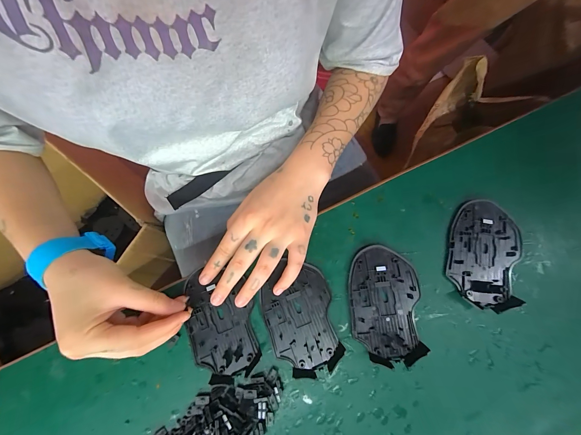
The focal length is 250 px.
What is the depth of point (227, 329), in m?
0.254
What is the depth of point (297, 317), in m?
0.253
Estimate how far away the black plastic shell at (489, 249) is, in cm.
26.8
